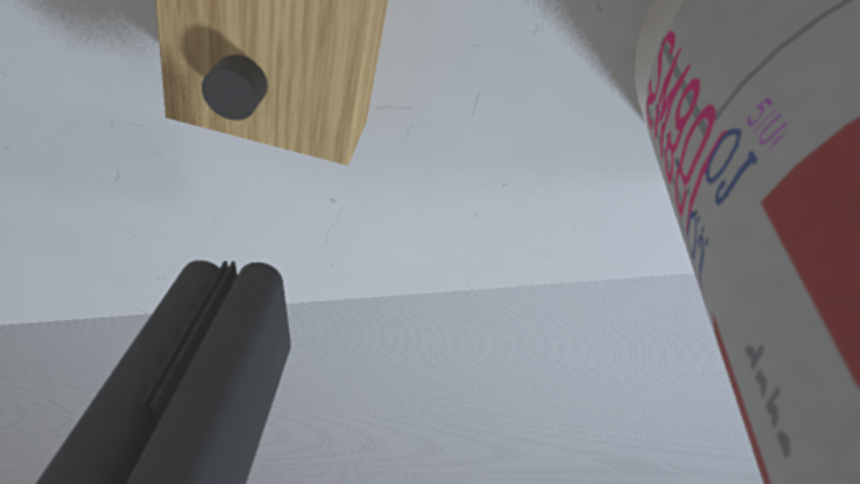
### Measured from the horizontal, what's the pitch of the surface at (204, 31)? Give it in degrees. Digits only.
0

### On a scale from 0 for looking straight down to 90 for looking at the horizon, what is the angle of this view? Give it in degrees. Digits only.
41

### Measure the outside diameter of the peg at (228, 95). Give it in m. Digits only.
0.01

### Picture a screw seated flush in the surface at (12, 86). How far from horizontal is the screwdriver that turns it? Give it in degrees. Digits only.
90

